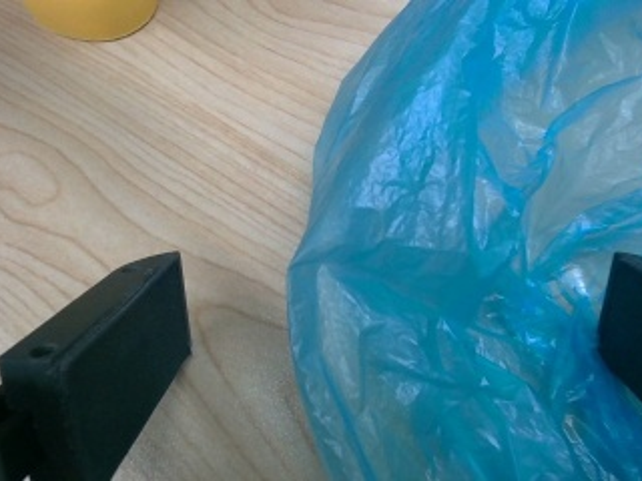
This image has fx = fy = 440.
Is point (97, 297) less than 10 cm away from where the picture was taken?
yep
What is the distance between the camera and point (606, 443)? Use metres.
0.074 m
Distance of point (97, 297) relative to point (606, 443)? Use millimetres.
90 mm
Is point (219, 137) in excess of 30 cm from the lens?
nope
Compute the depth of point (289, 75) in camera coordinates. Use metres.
0.137 m
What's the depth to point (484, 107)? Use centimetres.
9.9 cm
